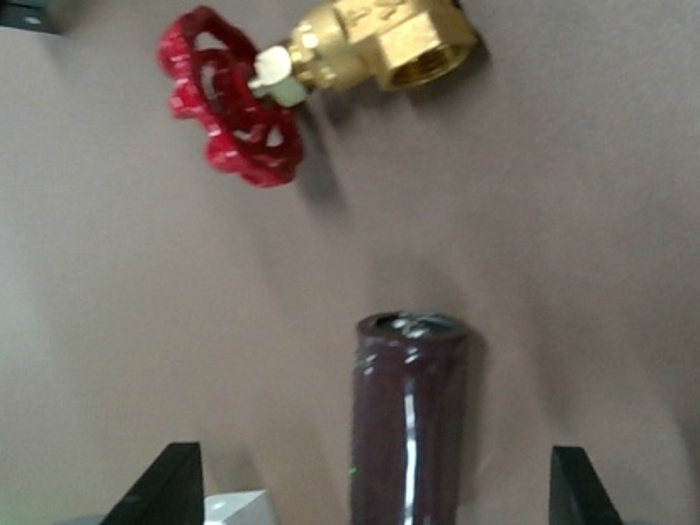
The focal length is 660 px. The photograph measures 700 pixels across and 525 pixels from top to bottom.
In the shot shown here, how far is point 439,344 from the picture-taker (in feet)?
0.56

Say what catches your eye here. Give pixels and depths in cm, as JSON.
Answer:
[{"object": "red handwheel", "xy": [269, 157], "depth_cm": 17.9}, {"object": "dark brown electrolytic capacitor", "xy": [412, 435], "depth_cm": 16.9}]

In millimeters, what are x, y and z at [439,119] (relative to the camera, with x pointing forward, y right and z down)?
(177, 25, -39)

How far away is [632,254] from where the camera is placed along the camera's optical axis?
153 mm

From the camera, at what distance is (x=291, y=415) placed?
8.93 inches

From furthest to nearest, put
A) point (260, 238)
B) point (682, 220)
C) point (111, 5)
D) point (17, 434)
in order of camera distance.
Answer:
point (17, 434) > point (111, 5) > point (260, 238) > point (682, 220)

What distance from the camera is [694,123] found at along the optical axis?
14.1 cm

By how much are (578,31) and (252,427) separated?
0.17 metres

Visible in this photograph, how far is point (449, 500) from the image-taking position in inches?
7.02

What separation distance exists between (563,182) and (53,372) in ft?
0.80

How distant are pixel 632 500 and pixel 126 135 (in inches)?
8.22

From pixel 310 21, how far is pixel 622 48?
0.251ft

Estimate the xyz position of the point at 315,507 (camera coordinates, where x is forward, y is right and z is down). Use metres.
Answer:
(0.227, -0.011, 0.083)

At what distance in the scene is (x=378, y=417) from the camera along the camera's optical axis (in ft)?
0.57

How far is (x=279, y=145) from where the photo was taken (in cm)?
18.6

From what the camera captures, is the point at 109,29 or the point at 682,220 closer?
the point at 682,220

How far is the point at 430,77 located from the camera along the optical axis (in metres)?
0.17

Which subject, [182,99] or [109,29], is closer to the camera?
[182,99]
